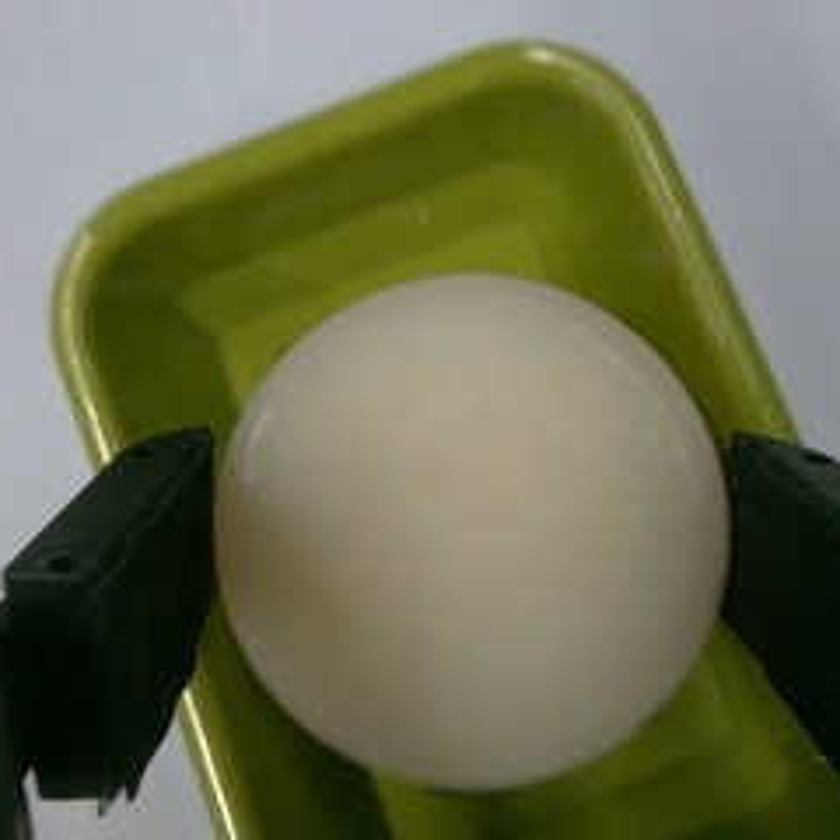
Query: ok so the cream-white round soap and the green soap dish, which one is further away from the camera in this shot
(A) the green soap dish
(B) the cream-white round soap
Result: (A) the green soap dish
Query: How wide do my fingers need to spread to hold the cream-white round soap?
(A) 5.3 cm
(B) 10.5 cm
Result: (A) 5.3 cm
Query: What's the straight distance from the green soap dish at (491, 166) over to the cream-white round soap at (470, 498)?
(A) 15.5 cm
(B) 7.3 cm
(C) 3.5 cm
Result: (B) 7.3 cm
